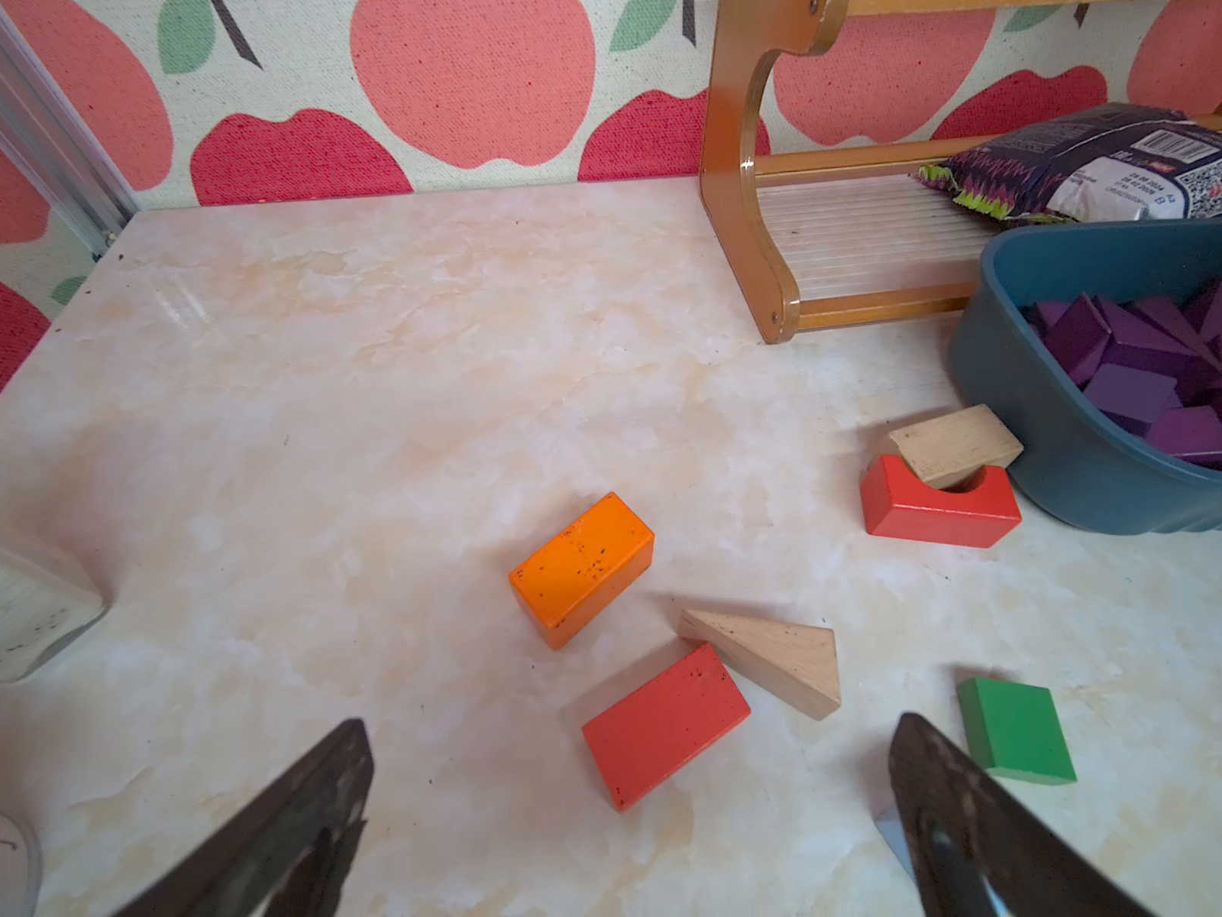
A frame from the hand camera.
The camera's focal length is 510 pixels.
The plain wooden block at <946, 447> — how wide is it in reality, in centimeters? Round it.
~3 centimeters
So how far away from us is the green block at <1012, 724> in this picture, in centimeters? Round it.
~20 centimeters
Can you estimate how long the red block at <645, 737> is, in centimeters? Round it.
~6 centimeters
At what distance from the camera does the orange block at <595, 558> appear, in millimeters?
~218 millimeters
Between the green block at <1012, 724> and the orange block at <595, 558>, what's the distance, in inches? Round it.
~7 inches
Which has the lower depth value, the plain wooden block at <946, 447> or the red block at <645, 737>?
The red block
